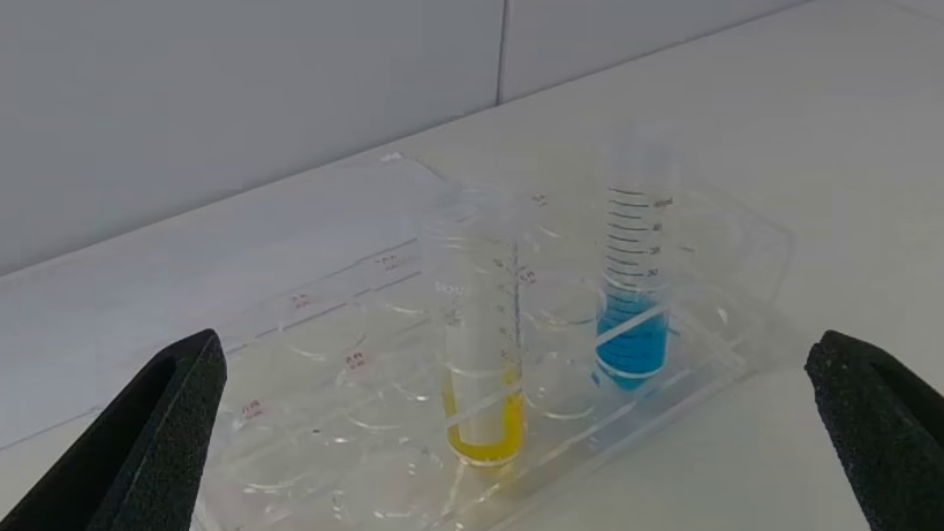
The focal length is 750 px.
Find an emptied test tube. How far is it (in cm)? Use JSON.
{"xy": [470, 251], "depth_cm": 21.6}
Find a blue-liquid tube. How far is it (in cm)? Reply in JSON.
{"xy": [625, 188], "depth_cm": 24.8}
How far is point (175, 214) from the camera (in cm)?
42.3
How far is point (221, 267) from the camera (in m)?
0.384
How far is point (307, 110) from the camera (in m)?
0.431
